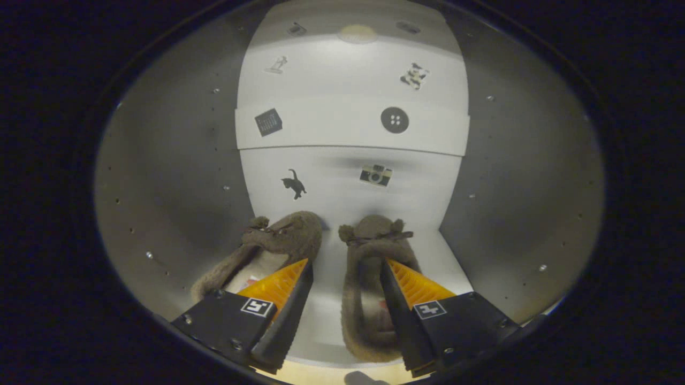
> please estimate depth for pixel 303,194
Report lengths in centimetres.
around 26.6 centimetres
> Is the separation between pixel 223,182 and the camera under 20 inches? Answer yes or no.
yes
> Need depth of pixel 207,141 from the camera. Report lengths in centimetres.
around 15.1 centimetres
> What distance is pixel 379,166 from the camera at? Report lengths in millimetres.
around 236 millimetres
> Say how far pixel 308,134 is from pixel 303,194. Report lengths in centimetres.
around 10.6 centimetres
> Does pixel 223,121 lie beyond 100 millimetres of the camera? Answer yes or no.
yes
